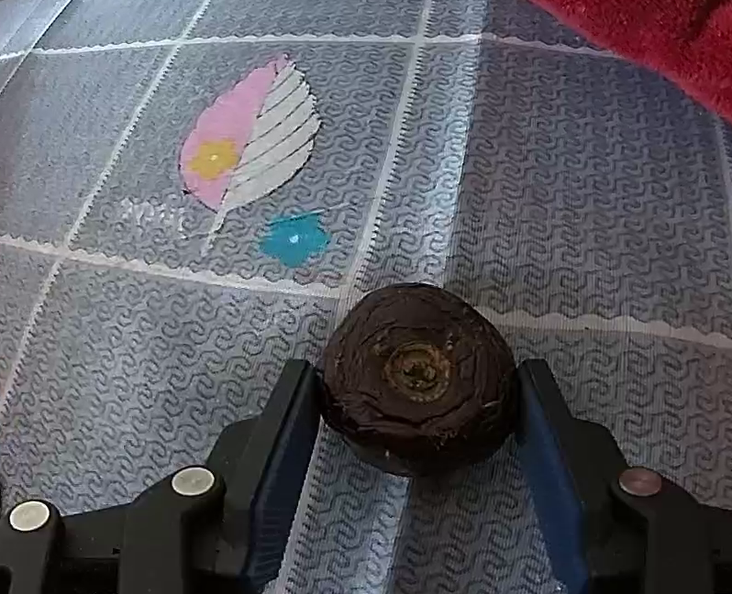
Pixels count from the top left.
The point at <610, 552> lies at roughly 69 mm from the camera.
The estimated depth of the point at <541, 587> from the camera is 107 mm.
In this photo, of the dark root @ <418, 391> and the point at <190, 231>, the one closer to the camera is the dark root @ <418, 391>.
